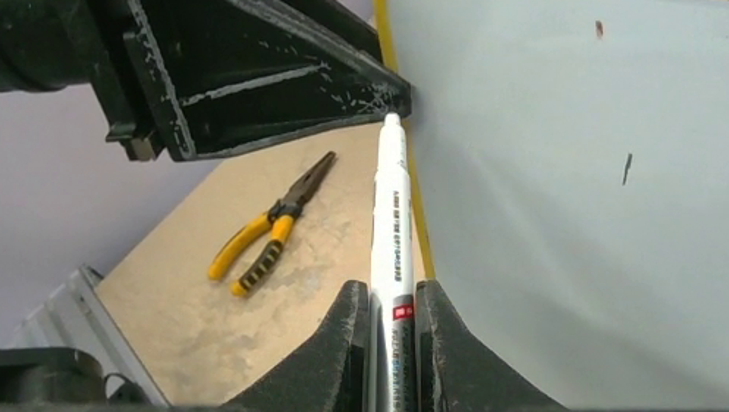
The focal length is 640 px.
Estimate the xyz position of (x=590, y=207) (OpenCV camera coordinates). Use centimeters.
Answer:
(7.0, 0.0, 19.5)

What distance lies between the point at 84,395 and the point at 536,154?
328 millimetres

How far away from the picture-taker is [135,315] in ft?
1.99

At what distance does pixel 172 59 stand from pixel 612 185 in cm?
14.5

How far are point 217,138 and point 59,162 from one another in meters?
0.47

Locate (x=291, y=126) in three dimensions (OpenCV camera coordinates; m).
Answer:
(-0.026, -0.028, 0.232)

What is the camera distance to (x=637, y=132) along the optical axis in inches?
6.61

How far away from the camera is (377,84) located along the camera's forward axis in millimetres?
224

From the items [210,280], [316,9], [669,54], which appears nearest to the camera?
[669,54]

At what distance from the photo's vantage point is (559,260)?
0.718ft

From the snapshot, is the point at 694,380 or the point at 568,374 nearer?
the point at 694,380

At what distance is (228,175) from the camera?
679 mm

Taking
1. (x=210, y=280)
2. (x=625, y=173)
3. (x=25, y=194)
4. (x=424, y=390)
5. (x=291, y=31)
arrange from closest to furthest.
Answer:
(x=424, y=390)
(x=625, y=173)
(x=291, y=31)
(x=210, y=280)
(x=25, y=194)

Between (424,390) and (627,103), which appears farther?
(627,103)

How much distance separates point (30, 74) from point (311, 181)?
1.232ft

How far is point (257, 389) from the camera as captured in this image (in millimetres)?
89

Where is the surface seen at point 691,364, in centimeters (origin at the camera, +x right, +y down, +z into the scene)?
(10.3, 5.0, 19.2)

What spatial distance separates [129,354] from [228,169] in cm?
21.5

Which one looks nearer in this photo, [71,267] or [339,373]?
[339,373]

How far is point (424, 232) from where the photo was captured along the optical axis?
28.2cm

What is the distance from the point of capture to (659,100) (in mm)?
158

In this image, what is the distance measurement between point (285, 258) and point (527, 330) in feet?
1.09

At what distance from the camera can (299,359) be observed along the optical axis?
100 mm
